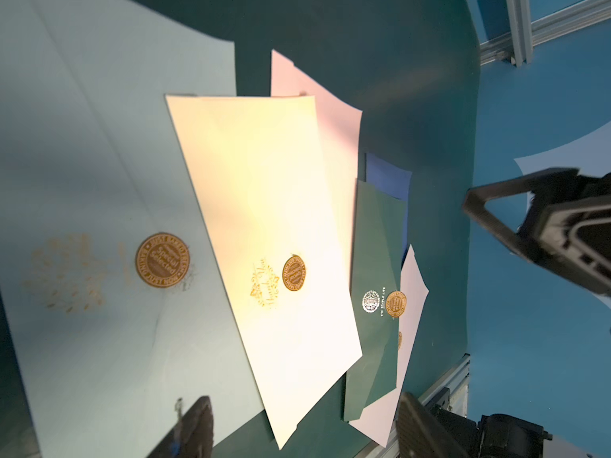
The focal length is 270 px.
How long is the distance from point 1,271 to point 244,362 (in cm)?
12.0

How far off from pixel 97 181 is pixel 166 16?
8.2cm

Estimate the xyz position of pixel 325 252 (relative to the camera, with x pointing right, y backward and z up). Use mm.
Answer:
(17, -225, -20)

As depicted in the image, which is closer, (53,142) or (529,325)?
(53,142)

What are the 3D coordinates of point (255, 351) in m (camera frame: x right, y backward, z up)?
(-0.033, -0.172, -0.076)

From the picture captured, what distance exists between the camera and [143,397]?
4.88 inches

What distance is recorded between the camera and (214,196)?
5.98 inches

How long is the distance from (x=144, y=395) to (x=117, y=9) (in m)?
0.163

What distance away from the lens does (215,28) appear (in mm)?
154

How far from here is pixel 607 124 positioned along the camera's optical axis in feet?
1.716

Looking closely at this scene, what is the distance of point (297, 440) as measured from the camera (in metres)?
0.201

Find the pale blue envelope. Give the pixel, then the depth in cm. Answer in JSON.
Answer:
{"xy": [94, 173], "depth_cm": 11.3}

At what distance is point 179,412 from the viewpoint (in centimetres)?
13.6

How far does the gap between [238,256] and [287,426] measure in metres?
0.130

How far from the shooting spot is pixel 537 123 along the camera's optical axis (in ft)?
1.927

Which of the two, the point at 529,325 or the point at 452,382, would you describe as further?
the point at 529,325

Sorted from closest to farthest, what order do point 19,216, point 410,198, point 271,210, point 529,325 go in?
point 19,216
point 271,210
point 410,198
point 529,325

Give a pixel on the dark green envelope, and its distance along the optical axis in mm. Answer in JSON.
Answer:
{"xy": [375, 243], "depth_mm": 284}

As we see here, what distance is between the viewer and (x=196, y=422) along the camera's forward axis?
7.6 centimetres
